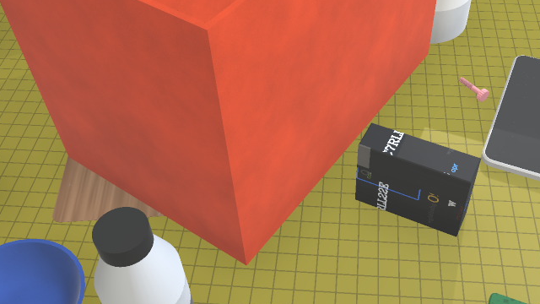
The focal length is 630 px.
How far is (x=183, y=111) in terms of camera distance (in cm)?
38.9

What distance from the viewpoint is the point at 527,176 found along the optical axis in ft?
1.698

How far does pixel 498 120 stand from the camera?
1.824 feet

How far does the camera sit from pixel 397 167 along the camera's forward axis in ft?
1.519

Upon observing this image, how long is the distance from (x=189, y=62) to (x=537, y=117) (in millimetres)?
352

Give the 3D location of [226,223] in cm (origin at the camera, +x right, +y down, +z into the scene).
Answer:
(-3.1, 5.1, 45.5)

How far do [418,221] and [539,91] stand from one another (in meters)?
0.193

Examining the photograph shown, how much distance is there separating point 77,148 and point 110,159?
0.158 ft

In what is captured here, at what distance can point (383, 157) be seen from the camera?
463mm

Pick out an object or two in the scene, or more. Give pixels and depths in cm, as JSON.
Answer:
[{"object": "bolt", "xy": [479, 93], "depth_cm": 57.8}, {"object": "bottle", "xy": [144, 287], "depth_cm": 35.1}, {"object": "box", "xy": [415, 178], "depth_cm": 46.2}]

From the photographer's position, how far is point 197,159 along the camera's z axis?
1.372ft

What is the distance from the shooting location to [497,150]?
20.94 inches

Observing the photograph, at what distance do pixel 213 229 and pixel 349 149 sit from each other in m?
0.150

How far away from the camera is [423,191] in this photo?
0.467 m

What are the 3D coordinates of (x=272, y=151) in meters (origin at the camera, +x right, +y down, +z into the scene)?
(0.002, 0.000, 0.437)
